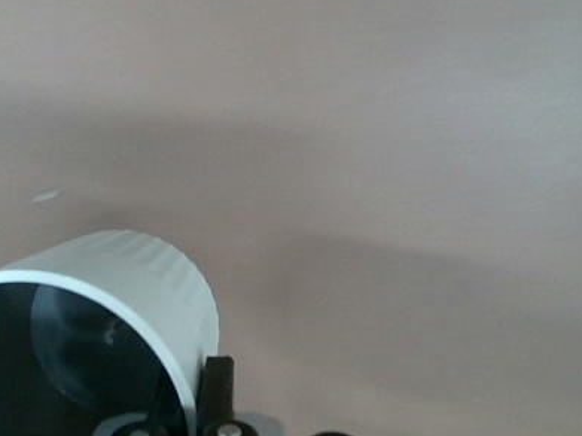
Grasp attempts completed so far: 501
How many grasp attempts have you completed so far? I have completed 501 grasp attempts so far.
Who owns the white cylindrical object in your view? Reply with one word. Unknown
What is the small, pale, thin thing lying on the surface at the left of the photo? A small whitish fleck or mark, unclear what
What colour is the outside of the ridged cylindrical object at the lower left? The outside of the cylindrical object is white.
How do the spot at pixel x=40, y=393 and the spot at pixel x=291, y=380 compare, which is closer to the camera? The spot at pixel x=40, y=393.
